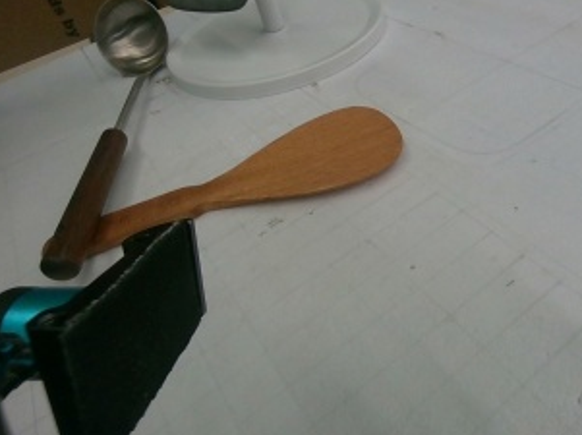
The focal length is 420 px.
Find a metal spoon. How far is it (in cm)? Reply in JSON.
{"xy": [128, 26], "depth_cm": 39.1}
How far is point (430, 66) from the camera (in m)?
0.326
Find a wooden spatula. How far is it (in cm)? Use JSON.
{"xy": [339, 149], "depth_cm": 26.2}
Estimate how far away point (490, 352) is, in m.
0.167
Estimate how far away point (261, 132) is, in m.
0.301
